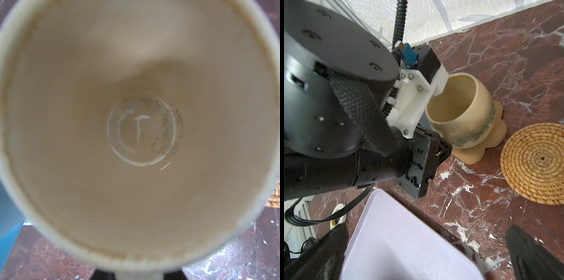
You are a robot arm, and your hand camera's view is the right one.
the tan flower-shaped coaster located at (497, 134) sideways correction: right: 12.4 centimeters
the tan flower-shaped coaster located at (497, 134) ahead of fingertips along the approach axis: 18.0 centimeters
